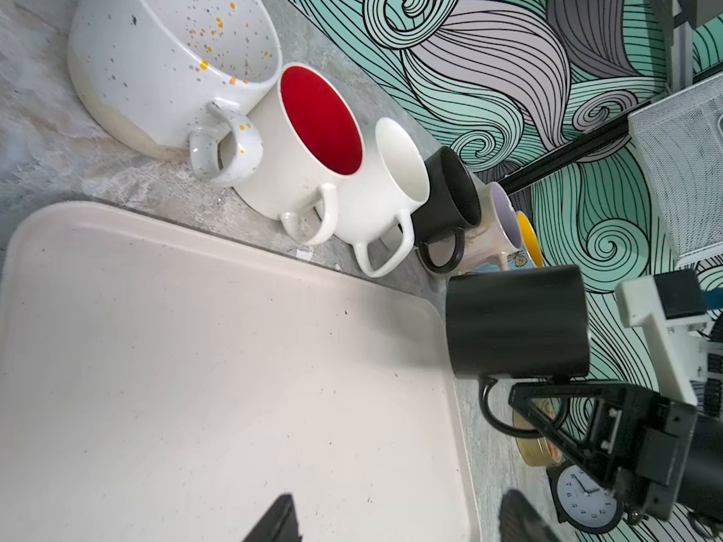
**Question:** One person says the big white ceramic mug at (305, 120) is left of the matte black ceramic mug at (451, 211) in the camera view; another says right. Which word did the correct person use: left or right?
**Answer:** left

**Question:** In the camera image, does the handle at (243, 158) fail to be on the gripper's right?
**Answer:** yes

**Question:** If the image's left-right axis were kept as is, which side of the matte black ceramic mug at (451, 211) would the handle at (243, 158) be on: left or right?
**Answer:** left

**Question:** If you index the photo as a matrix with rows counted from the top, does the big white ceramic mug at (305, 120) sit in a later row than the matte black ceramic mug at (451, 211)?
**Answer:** no

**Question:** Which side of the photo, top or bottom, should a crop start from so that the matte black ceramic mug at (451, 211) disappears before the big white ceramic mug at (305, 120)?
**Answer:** bottom

